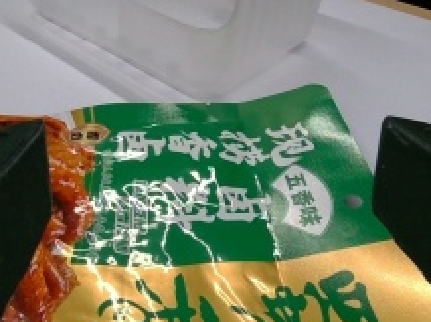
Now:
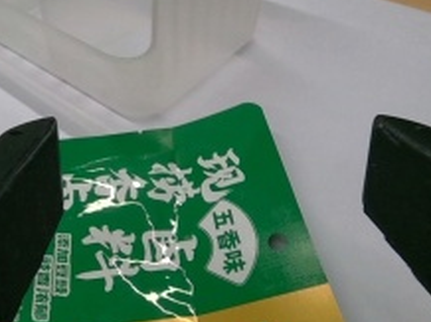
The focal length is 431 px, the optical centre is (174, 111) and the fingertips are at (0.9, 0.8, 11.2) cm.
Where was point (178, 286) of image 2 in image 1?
[255, 235]
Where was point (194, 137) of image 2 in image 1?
[261, 111]
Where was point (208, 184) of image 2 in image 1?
[278, 151]
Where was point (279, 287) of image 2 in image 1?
[359, 239]
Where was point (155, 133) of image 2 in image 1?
[222, 105]
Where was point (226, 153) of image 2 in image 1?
[294, 126]
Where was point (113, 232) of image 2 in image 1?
[188, 184]
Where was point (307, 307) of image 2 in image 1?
[388, 256]
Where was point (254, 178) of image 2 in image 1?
[323, 148]
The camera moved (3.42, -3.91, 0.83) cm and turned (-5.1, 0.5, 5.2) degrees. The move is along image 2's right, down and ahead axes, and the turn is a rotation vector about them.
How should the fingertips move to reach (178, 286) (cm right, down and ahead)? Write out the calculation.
Same point in image 1: (255, 235)
Lens distortion: small
Corrected for the turn = (255, 235) rotated by (5.1, -0.5, -5.2) degrees = (258, 187)
Disparity in y = 187 - 286 = -99 px
Pixels from centre = 187 - 111 = 76 px
Depth = (focal length × move down - pixels from centre × move ahead) / disparity = (431 × (-3.91) - 76 × 0.83) / (-99) = (-1685.21 - 63.08) / (-99) = -1748.29 / (-99) = 17.7 cm
Right of the camera = (x - centre x) × depth / focal length = (178 - 174) × 17.7 / 431 = 0.2 cm
Down from the camera = (y - centre y) × depth / focal length = (286 - 111) × 17.7 / 431 = 7.2 cm
From the fingertips = (right, down, depth) - fingertips = (0.2, 7.2, 17.7) - (0.9, 0.8, 11.2) = (-0.7, 6.4, 6.5) cm
Between the fingers? no
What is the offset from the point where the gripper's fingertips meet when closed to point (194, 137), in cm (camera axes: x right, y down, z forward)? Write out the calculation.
Same point in image 1: (261, 111)
Lens distortion: small
Corrected for the turn = (261, 111) rotated by (5.1, -0.5, -5.2) degrees = (255, 65)
Disparity in y = 65 - 137 = -72 px
Pixels from centre = 65 - 111 = -46 px
Depth = (focal length × move down - pixels from centre × move ahead) / disparity = (431 × (-3.91) - (-46) × 0.83) / (-72) = (-1685.21 - (-38.18)) / (-72) = -1647.03 / (-72) = 22.9 cm
Right of the camera = (x - centre x) × depth / focal length = (194 - 174) × 22.9 / 431 = 1.1 cm
Down from the camera = (y - centre y) × depth / focal length = (137 - 111) × 22.9 / 431 = 1.4 cm
From the fingertips = (right, down, depth) - fingertips = (1.1, 1.4, 22.9) - (0.9, 0.8, 11.2) = (0.2, 0.6, 11.7) cm
Between the fingers? no
